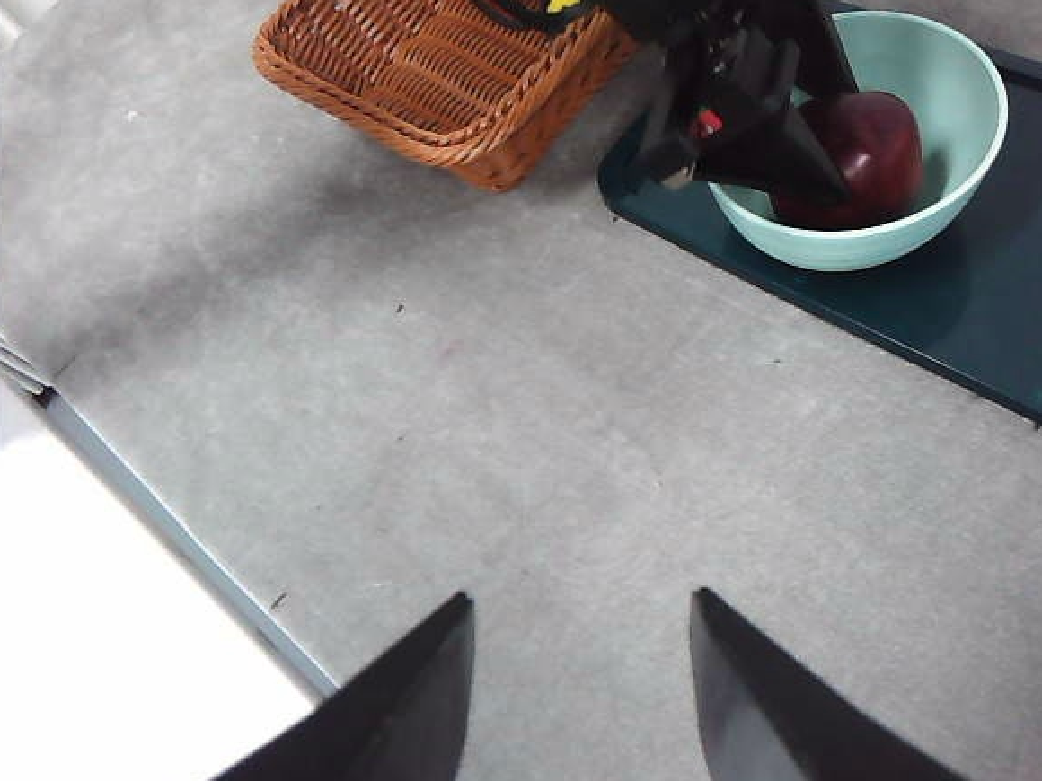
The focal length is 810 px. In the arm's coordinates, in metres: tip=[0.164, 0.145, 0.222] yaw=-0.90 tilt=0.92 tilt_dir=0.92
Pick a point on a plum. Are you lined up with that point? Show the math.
Plum: at (872, 146)
Where the gripper would land if lowered vertically: (744, 772)
Offset right in the image ≈ 0.076 m
Offset up in the image ≈ 0.217 m
Image right, in the arm's axes = (cos(yaw), sin(yaw)) = (cos(-0.90), sin(-0.90)) = (0.622, -0.783)
Image up, in the arm's axes = (-sin(yaw), cos(yaw)) = (0.783, 0.622)
Move = offset right × image right + offset up × image up = 0.076 × (0.622, -0.783) + 0.217 × (0.783, 0.622) = (0.217, 0.075) m
New position = tip + move = (0.164, 0.145) + (0.217, 0.075) = (0.381, 0.220) m
Length of the move = √(0.217² + 0.075²) = 0.230 m
Lined up (within 0.02 m)? 0.230 ≥ 0.02, so no
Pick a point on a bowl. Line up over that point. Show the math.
Bowl: at (967, 139)
Where the gripper would land if lowered vertically: (744, 772)
Offset right in the image ≈ 0.117 m
Offset up in the image ≈ 0.234 m
Image right, in the arm's axes = (cos(yaw), sin(yaw)) = (cos(-0.90), sin(-0.90)) = (0.622, -0.783)
Image up, in the arm's axes = (-sin(yaw), cos(yaw)) = (0.783, 0.622)
Move = offset right × image right + offset up × image up = 0.117 × (0.622, -0.783) + 0.234 × (0.783, 0.622) = (0.256, 0.054) m
New position = tip + move = (0.164, 0.145) + (0.256, 0.054) = (0.420, 0.199) m
Length of the move = √(0.256² + 0.054²) = 0.262 m
Lined up before the move (within 0.02 m)? 0.262 ≥ 0.02, so no
